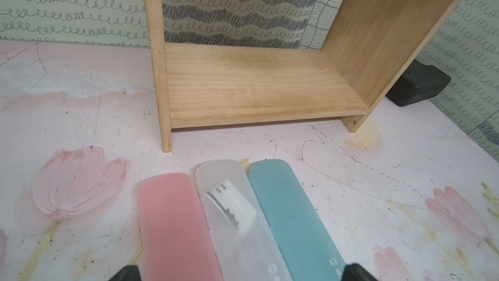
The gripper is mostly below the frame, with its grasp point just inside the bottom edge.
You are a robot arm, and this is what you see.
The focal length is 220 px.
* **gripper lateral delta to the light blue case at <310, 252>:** Right: 8.8 centimetres
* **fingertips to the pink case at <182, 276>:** Left: 6.4 centimetres / down: 12.9 centimetres / forward: 9.2 centimetres
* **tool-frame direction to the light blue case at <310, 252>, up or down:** Down
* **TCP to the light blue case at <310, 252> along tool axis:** 13.0 centimetres
